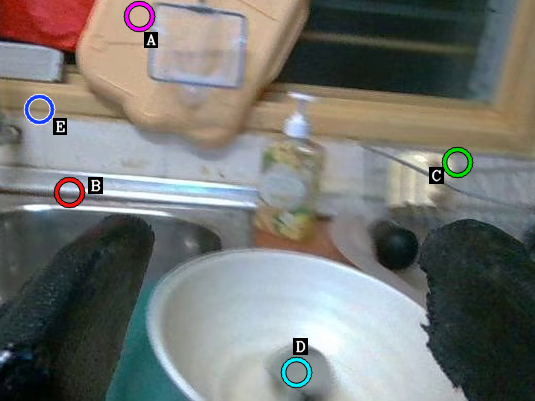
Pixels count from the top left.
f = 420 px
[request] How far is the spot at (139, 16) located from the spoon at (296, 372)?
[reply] Best guess: 0.512 metres.
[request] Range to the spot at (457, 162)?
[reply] It's 0.640 metres away.
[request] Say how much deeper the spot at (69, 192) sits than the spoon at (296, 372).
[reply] I'd say 0.331 metres.
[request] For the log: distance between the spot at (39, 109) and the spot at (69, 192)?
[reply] About 0.139 metres apart.
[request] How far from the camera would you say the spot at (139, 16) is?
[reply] That's 0.561 metres.
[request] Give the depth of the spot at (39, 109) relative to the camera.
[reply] Maybe 0.609 metres.
